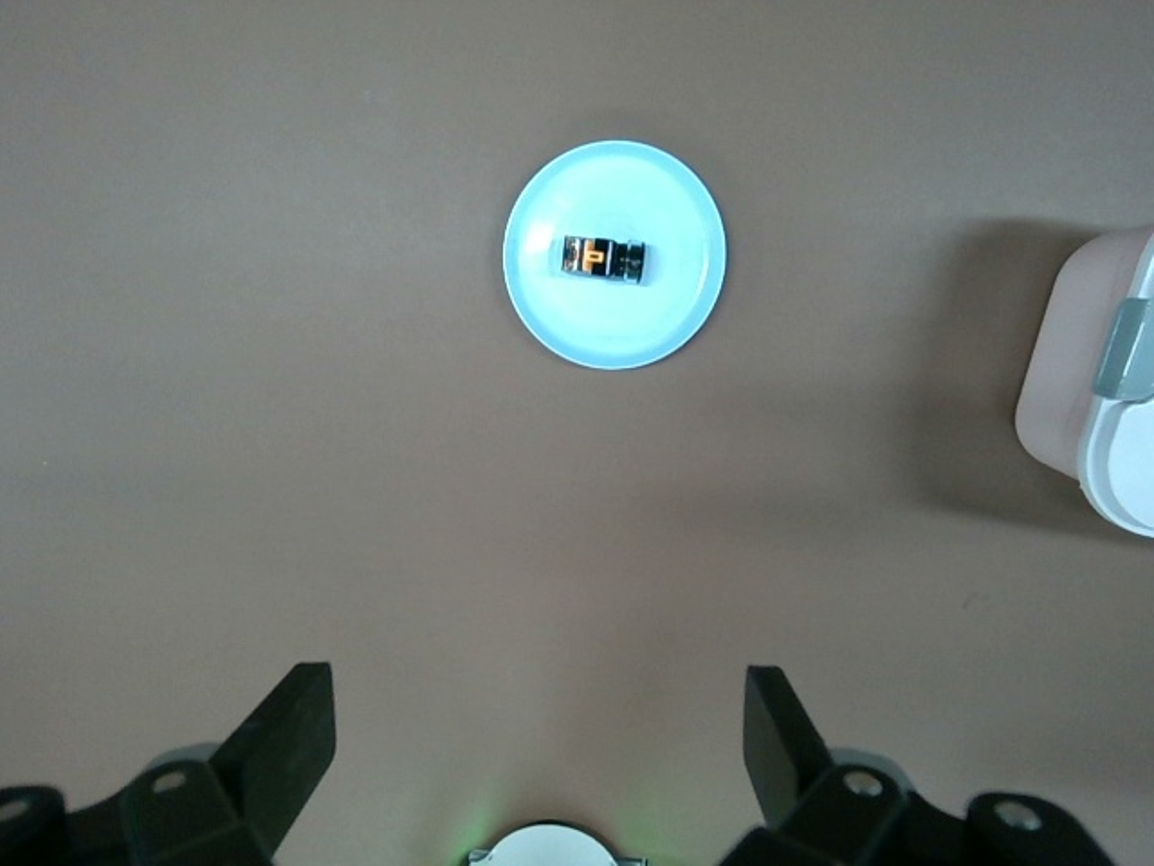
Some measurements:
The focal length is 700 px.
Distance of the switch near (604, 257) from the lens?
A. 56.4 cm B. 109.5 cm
A. 56.4 cm
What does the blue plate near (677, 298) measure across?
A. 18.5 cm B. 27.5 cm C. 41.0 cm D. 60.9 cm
A. 18.5 cm
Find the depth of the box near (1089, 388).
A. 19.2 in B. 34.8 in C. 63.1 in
A. 19.2 in
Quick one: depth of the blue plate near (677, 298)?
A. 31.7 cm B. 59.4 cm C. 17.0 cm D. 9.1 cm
B. 59.4 cm
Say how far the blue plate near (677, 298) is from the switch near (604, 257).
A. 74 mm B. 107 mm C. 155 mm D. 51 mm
A. 74 mm
